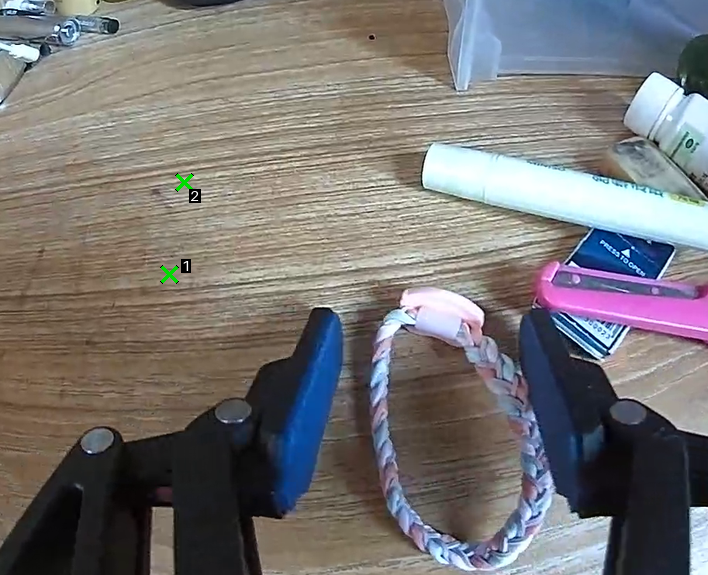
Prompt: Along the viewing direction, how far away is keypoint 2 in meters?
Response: 0.161 m

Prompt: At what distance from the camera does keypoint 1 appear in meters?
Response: 0.146 m

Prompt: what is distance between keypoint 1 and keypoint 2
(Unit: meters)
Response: 0.036 m

